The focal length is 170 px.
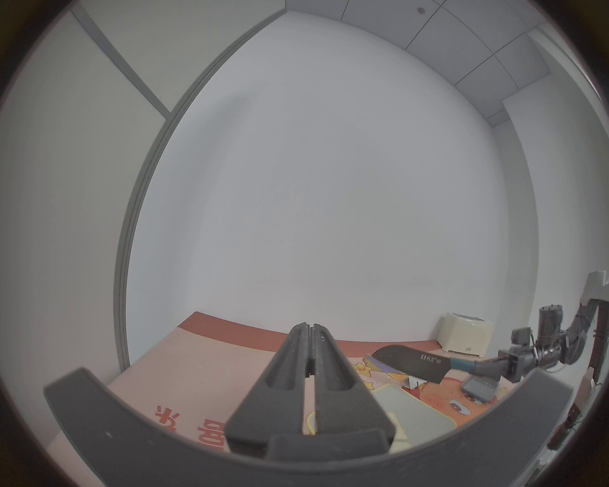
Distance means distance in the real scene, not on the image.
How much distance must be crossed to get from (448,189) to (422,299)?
56.7 cm

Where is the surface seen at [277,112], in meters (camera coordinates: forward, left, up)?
(0.533, 0.107, 0.501)

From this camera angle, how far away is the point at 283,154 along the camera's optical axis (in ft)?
1.741

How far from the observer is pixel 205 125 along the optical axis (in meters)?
0.482

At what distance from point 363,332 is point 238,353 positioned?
17.14 inches

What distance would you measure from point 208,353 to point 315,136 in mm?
736

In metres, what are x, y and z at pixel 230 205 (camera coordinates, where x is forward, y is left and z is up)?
(0.493, 0.236, 0.115)

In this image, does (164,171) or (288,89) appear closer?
(164,171)

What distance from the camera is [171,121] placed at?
0.581 feet

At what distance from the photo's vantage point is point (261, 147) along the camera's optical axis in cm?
51.9

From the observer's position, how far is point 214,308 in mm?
466

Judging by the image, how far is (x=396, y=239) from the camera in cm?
59.1

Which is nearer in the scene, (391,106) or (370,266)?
(370,266)

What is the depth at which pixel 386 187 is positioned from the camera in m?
0.593

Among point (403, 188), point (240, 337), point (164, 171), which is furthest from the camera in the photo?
point (403, 188)

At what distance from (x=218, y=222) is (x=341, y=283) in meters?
0.447

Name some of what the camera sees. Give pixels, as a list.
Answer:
- pale panelled ceiling [443, 37]

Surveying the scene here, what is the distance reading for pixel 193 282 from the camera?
1.507 feet
